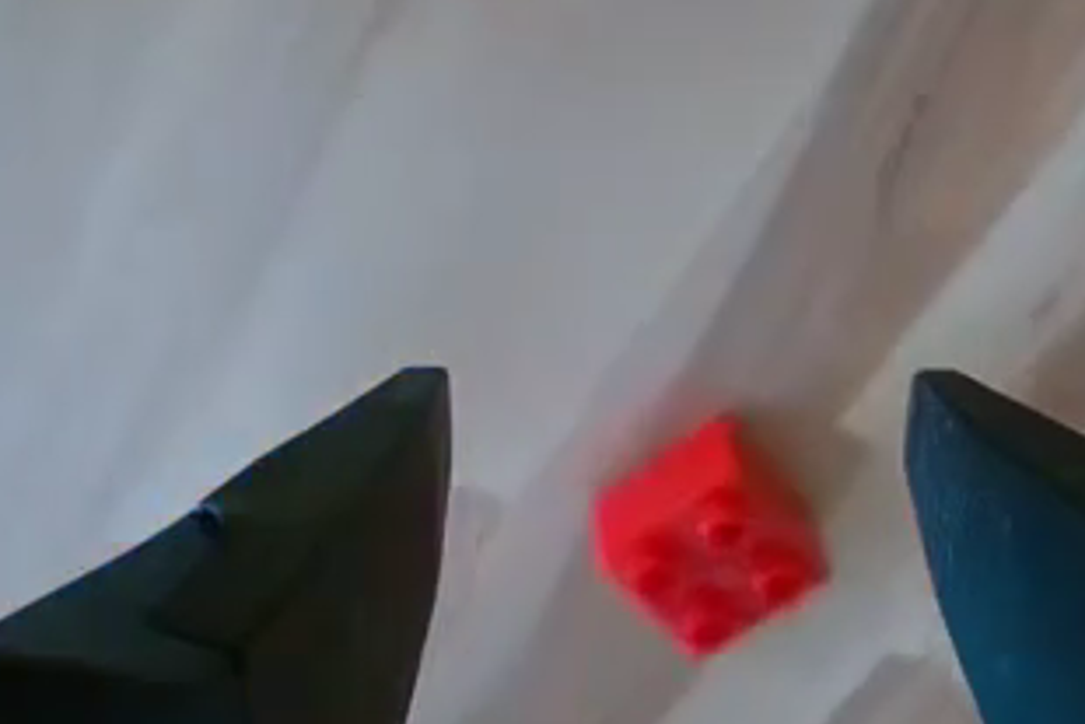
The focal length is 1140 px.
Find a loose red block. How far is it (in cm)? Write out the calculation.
Location: (708, 529)
Edges: (644, 455), (766, 618)
Apparent size = √((766 − 644)² + (618 − 455)²) = 204 px
Actual size ≈ 3.7 cm
Depth = focal length × actual size ÷ apparent size = 1140 × 3.7 ÷ 204 = 20.7 cm
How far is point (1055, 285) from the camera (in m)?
0.206
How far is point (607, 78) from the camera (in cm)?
18.9
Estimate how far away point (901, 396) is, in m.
0.214
